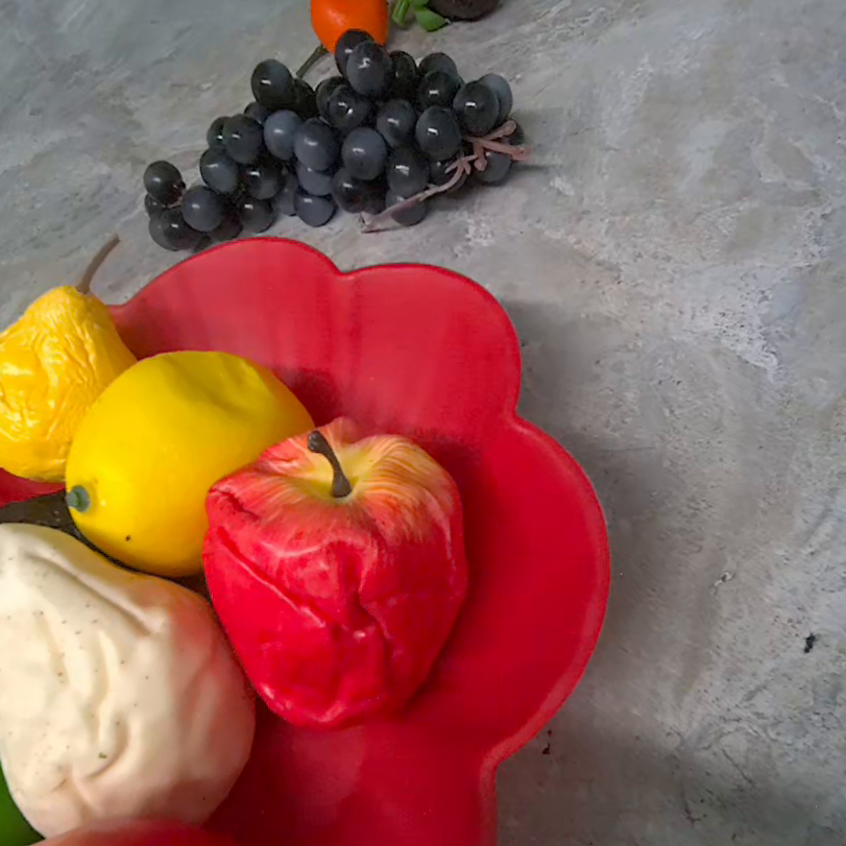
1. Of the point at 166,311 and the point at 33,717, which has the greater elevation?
the point at 33,717
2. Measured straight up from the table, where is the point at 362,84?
5.5 centimeters
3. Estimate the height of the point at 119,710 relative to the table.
6.3 centimeters
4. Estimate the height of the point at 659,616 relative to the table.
0.0 centimeters
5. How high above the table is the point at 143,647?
6.6 centimeters
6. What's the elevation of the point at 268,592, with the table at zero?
6.7 centimeters
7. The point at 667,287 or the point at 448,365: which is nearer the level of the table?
the point at 667,287
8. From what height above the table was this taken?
20.2 centimeters
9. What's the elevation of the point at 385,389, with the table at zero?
2.4 centimeters
